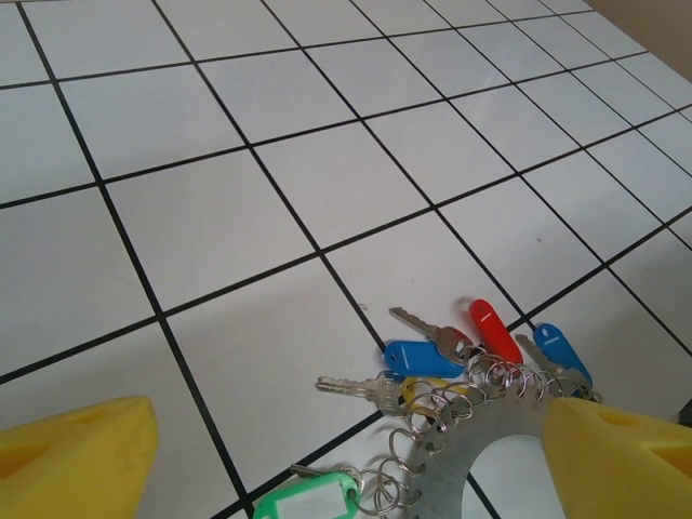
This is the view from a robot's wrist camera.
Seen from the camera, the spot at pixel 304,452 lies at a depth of 20.4 centimetres.
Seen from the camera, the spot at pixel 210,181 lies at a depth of 28.0 centimetres.
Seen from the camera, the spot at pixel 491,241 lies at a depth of 31.0 centimetres.
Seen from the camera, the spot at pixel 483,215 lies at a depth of 32.3 centimetres.
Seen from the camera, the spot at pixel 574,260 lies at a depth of 32.1 centimetres.
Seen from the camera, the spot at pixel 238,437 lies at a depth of 20.1 centimetres.
